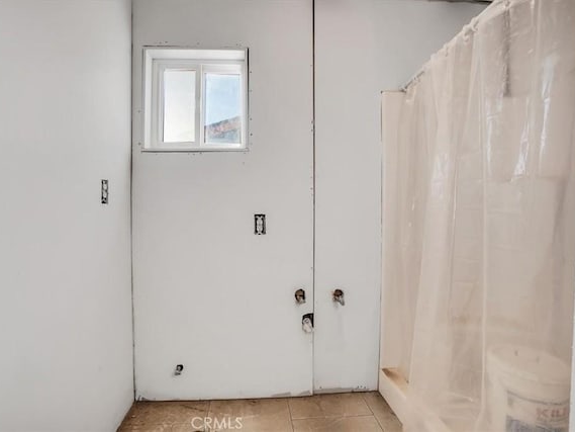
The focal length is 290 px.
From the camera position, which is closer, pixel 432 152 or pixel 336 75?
pixel 432 152

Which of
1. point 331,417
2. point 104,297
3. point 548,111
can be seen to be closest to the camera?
point 548,111

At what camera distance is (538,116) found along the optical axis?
859mm

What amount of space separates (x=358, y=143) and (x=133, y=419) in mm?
1862

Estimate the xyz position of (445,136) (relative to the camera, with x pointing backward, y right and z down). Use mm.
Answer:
(-1177, 619, -314)

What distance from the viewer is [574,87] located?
79cm

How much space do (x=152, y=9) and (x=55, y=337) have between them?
5.38 feet

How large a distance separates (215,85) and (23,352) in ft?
5.10

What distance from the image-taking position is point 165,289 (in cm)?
158

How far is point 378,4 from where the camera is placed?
1.67 m

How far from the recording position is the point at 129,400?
1508 mm

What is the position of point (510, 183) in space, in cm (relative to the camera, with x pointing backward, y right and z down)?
(-93, 69, -10)

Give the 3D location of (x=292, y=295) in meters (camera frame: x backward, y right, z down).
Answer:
(-1.63, 0.03, 0.45)

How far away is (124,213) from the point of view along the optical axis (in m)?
1.47

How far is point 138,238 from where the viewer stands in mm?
1565

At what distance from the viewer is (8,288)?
73cm

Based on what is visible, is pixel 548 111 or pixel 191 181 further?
pixel 191 181

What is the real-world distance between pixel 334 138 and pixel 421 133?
44 centimetres

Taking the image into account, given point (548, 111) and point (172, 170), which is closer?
point (548, 111)

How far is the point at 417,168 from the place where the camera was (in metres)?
1.49

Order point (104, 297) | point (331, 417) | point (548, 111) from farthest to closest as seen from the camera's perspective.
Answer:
point (331, 417) → point (104, 297) → point (548, 111)

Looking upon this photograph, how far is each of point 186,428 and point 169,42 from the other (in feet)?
6.50

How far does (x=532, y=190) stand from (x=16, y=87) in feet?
4.84
